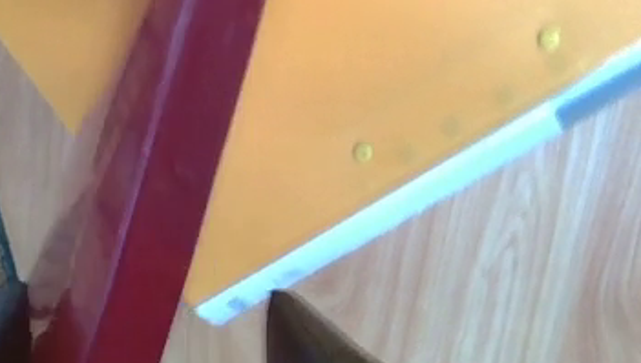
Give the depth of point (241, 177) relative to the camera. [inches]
It's 14.9 inches away.
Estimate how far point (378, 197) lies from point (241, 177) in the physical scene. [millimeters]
Close to 64 millimeters.
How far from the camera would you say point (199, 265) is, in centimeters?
Point (199, 265) sits about 39.2 centimeters away.
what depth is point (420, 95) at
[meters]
Close to 0.358 meters.
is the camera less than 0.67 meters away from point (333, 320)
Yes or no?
Yes
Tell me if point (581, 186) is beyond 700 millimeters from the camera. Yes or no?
No
